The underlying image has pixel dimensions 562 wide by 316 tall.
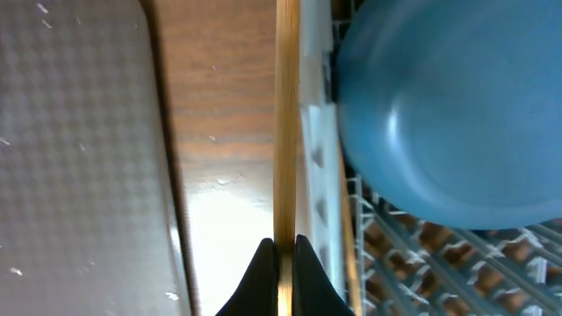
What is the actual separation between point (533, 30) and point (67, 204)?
1.226 feet

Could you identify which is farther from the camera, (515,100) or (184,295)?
(184,295)

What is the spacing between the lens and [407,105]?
153 millimetres

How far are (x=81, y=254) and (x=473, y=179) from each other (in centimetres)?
35.1

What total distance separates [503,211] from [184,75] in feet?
0.86

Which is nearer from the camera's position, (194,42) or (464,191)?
(464,191)

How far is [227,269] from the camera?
0.969ft

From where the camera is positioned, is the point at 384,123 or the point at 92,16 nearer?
the point at 384,123

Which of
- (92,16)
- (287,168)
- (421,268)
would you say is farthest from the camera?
(421,268)

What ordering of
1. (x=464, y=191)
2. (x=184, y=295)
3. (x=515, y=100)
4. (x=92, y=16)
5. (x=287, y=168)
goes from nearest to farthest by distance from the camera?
1. (x=287, y=168)
2. (x=515, y=100)
3. (x=464, y=191)
4. (x=92, y=16)
5. (x=184, y=295)

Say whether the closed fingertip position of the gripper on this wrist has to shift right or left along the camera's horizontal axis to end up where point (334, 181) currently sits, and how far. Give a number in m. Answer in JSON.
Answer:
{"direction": "right", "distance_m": 0.034}

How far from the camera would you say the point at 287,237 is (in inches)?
3.58

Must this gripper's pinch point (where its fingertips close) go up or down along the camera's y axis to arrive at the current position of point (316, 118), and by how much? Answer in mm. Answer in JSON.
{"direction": "up", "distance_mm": 59}

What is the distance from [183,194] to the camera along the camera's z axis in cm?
27.9

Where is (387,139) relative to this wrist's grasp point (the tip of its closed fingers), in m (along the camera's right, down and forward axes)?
(0.063, -0.045, 0.070)

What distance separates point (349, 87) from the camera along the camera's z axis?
0.562ft

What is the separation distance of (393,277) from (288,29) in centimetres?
24.6

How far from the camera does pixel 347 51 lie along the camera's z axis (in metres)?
0.17

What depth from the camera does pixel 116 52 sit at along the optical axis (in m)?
0.25

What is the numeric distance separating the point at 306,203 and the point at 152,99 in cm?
16.8

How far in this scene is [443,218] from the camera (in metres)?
0.19

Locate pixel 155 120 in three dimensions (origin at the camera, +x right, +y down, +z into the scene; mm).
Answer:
(-113, -33, 263)

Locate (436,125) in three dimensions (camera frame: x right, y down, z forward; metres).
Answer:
(0.086, -0.017, 0.153)

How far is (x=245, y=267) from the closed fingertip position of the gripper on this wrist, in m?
0.22

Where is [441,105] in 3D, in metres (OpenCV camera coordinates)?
(0.085, -0.027, 0.149)

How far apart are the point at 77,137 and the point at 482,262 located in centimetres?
40.5

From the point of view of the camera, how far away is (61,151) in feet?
0.88
